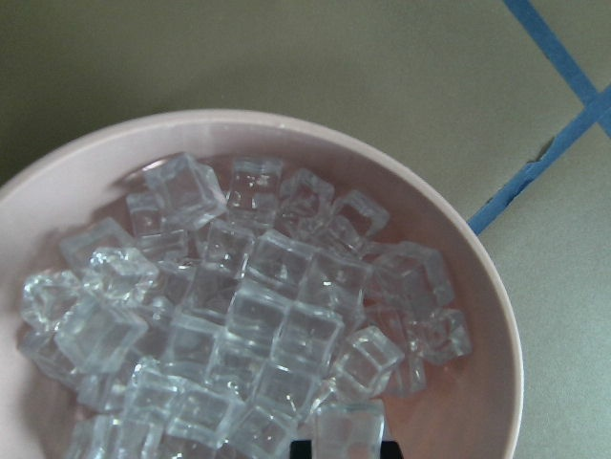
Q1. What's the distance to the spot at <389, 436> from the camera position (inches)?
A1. 8.4 inches from the camera.

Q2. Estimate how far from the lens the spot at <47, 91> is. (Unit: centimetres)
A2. Close to 21.5 centimetres.

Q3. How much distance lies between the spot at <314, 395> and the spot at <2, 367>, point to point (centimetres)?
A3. Around 12.6 centimetres.

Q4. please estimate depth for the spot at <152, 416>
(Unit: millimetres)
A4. It's 185 millimetres away.

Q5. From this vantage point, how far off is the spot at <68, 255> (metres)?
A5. Depth: 0.179 metres.

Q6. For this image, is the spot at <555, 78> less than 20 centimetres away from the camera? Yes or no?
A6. no

